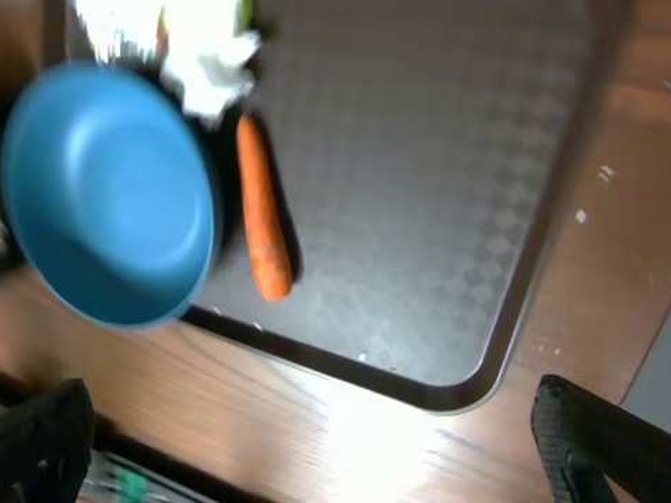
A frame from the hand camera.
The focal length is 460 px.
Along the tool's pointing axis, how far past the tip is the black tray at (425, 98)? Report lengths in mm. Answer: 231 millimeters ahead.
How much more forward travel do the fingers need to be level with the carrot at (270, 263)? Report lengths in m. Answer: About 0.225 meters along the axis.
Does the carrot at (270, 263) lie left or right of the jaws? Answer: Left, judging by the image.
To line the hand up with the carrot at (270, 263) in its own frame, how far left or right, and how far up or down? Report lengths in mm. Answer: Move 25 millimeters left and 75 millimeters down.
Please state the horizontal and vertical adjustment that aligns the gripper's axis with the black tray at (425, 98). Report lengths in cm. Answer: Go 7.7 centimeters right and 3.9 centimeters up.
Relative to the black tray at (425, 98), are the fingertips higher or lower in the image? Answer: In the image, the fingertips appear lower than the black tray at (425, 98).
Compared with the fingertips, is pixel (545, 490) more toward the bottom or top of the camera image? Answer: Pixel (545, 490) is closer to the bottom edge than the fingertips.
